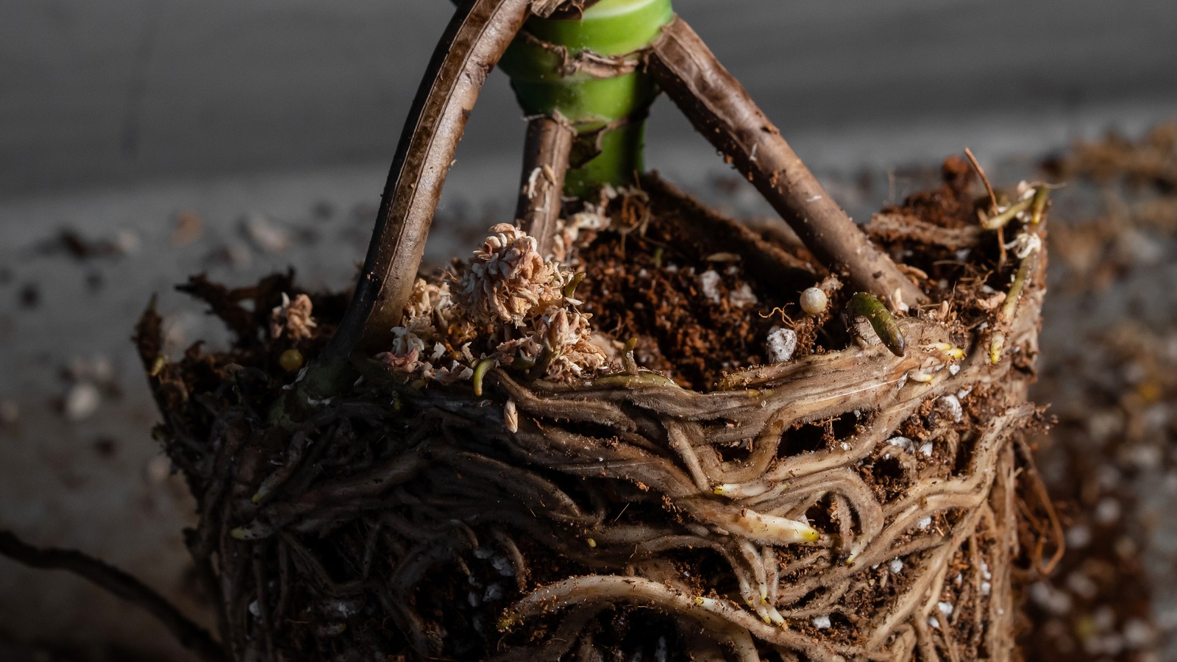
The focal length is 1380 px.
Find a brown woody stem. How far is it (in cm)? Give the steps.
Pixel: (770, 162)
Opposite edges: (657, 39), (906, 303)
Apparent size = √((906 − 657)² + (303 − 39)²) = 363 px
True size ≈ 5.5 cm
Depth = focal length × true size / apparent size = 1380 × 5.5 / 363 = 20.9 cm
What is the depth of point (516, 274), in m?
0.181
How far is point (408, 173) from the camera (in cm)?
19.2
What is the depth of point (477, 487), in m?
0.186
